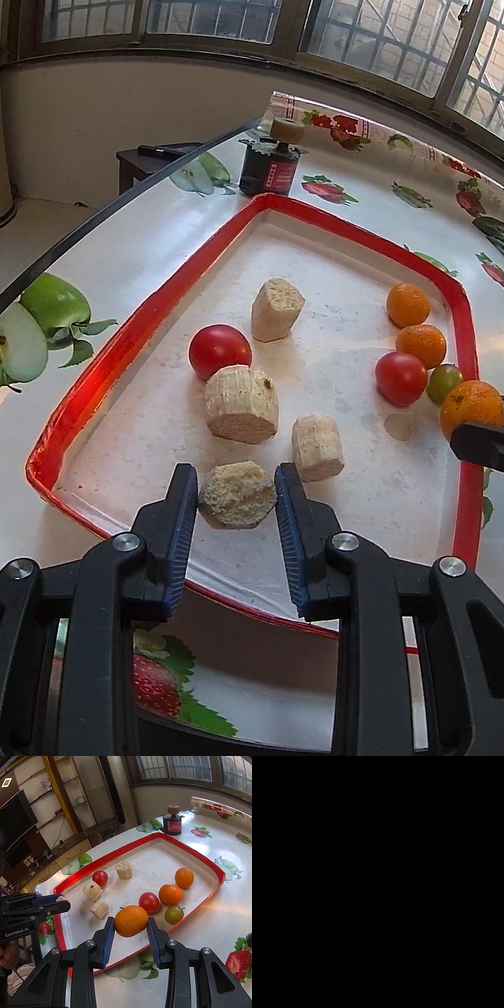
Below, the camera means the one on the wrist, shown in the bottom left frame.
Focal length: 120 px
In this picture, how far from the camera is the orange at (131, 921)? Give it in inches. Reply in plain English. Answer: The camera is 4.1 inches from the orange at (131, 921).
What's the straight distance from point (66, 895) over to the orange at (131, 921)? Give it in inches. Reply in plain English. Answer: Approximately 8.3 inches.
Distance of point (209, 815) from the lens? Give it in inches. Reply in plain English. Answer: The depth is 14.9 inches.
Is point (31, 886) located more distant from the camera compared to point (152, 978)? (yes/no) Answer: yes
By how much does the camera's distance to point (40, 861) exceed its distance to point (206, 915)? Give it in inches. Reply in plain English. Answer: Roughly 53.9 inches.
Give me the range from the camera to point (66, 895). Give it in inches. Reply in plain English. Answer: Somewhere near 10.0 inches.
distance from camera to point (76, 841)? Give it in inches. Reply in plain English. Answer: Point (76, 841) sits about 62.9 inches away.
